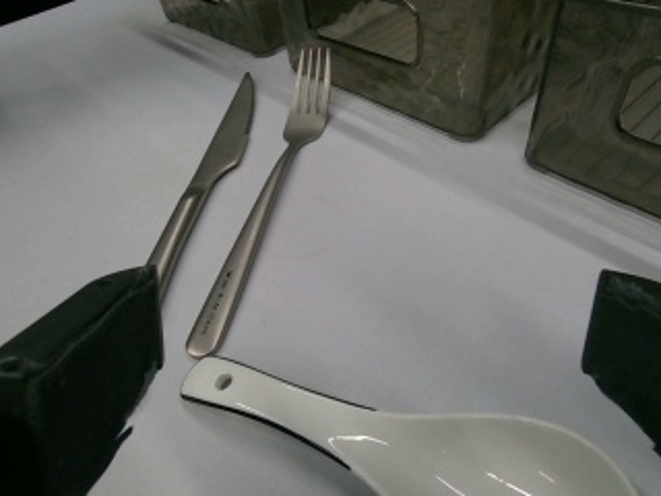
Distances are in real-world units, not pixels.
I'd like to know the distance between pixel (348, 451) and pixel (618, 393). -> About 70 mm.
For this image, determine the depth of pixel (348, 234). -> About 196 mm.
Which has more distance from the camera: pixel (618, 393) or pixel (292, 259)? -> Pixel (292, 259).
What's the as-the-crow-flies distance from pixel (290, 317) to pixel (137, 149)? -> About 161 mm.
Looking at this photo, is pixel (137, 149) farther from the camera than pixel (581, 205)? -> Yes.
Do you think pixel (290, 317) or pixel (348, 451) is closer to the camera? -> Pixel (348, 451).
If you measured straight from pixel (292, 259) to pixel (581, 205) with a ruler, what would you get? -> About 125 mm.
